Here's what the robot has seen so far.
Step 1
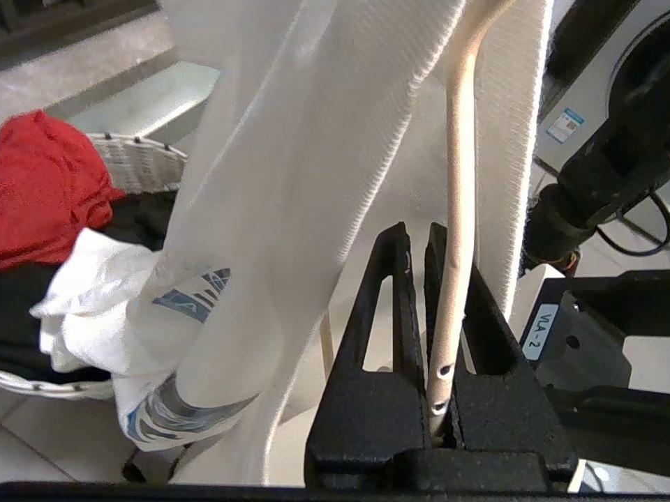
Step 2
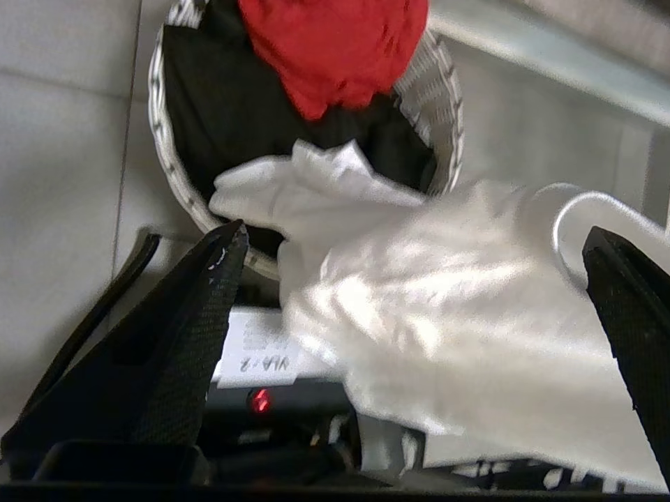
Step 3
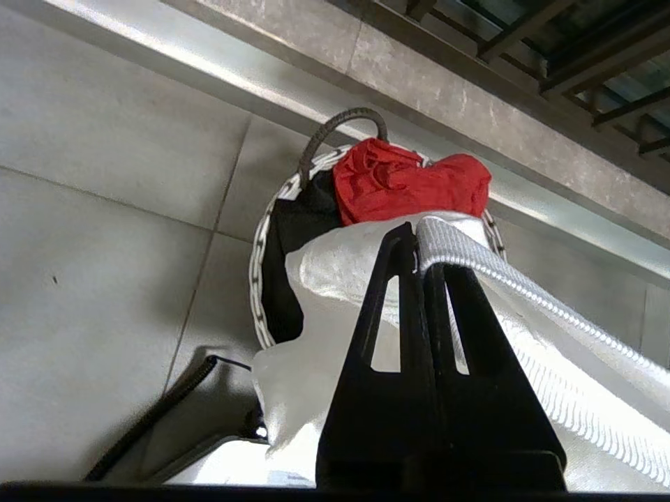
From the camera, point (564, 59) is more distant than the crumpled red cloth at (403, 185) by 0.12 m.
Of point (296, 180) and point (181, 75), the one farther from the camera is point (181, 75).
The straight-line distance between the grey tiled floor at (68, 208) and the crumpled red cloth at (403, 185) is 0.56 m.
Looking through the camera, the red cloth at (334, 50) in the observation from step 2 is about 0.48 m away.
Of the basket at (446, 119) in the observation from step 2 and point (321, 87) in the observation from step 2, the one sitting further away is the basket at (446, 119) in the observation from step 2.
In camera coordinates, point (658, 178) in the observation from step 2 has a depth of 1.26 m.
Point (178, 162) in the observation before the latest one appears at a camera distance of 0.48 m.
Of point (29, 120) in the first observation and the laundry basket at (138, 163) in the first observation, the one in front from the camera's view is point (29, 120) in the first observation.
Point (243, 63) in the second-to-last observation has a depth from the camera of 0.49 m.
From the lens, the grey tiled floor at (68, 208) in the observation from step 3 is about 0.78 m away.
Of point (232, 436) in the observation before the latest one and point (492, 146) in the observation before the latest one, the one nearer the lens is point (232, 436) in the observation before the latest one.
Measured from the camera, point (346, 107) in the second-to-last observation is 0.54 m away.
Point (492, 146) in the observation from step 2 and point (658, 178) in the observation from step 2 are 0.61 m apart.
